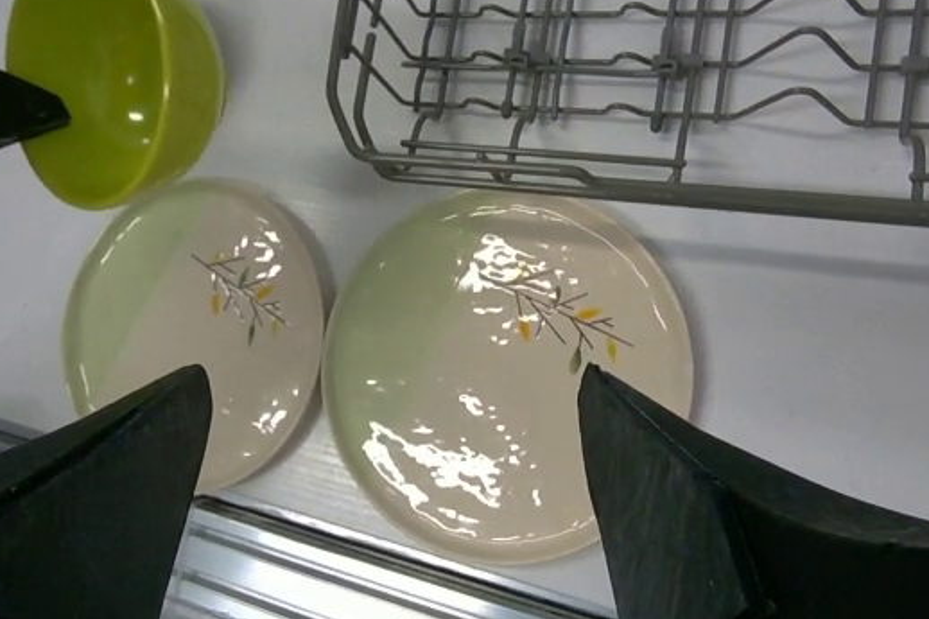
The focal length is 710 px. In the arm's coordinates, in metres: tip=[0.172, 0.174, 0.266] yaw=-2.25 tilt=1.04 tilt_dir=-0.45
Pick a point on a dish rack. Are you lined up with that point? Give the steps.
Dish rack: at (590, 43)
Where the gripper would land if lowered straight down: (582, 388)
Gap right in the image ≈ 0.010 m
Gap up in the image ≈ 0.198 m
Image right, in the arm's axes = (cos(yaw), sin(yaw)) = (cos(-2.25), sin(-2.25)) = (-0.628, -0.778)
Image up, in the arm's axes = (-sin(yaw), cos(yaw)) = (0.778, -0.628)
Move = gap right × image right + gap up × image up = 0.010 × (-0.628, -0.778) + 0.198 × (0.778, -0.628) = (0.148, -0.132) m
Goal = tip + move = (0.172, 0.174) + (0.148, -0.132) = (0.320, 0.042) m
Distance to move = √(0.148² + (-0.132)²) = 0.198 m
Lined up (within 0.02 m)? 0.198 ≥ 0.02, so no
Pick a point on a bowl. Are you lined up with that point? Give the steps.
Bowl: at (104, 33)
Where the gripper would land if lowered straight down: (582, 388)
Gap right in the image ≈ -0.190 m
Gap up in the image ≈ 0.164 m
Image right, in the arm's axes = (cos(yaw), sin(yaw)) = (cos(-2.25), sin(-2.25)) = (-0.628, -0.778)
Image up, in the arm's axes = (-sin(yaw), cos(yaw)) = (0.778, -0.628)
Move = gap right × image right + gap up × image up = -0.190 × (-0.628, -0.778) + 0.164 × (0.778, -0.628) = (0.247, 0.045) m
Goal = tip + move = (0.172, 0.174) + (0.247, 0.045) = (0.419, 0.219) m
Distance to move = √(0.247² + 0.045²) = 0.251 m
Lined up (within 0.02 m)? 0.251 ≥ 0.02, so no
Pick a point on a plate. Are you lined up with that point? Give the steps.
Plate: at (470, 316)
Where the gripper would land if lowered straight down: (582, 388)
Gap right in the image ≈ -0.062 m
Gap up in the image ≈ 0.041 m
Image right, in the arm's axes = (cos(yaw), sin(yaw)) = (cos(-2.25), sin(-2.25)) = (-0.628, -0.778)
Image up, in the arm's axes = (-sin(yaw), cos(yaw)) = (0.778, -0.628)
Move = gap right × image right + gap up × image up = -0.062 × (-0.628, -0.778) + 0.041 × (0.778, -0.628) = (0.071, 0.022) m
Goal = tip + move = (0.172, 0.174) + (0.071, 0.022) = (0.243, 0.196) m
Distance to move = √(0.071² + 0.022²) = 0.074 m
Lined up (within 0.02 m)? 0.074 ≥ 0.02, so no
